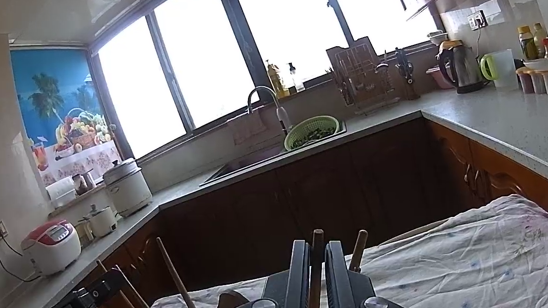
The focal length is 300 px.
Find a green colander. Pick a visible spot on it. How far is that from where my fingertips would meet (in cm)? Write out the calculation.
Where the fingertips would meet: at (312, 254), depth ≈ 12.9 cm
Green colander: at (323, 122), depth ≈ 161.4 cm
Forward = object depth − fingertip depth = 161.4 − 12.9 = 148.5 cm
Right of the fingertips ≈ 7.5 cm
Down from the fingertips ≈ -31.8 cm
Distance = √(forward² + right² + down²) = √(148.5² + 7.5² + (-31.8)²) = 152.1 cm
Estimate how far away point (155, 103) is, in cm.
206.9
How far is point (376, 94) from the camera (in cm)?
155.8
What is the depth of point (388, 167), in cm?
127.9
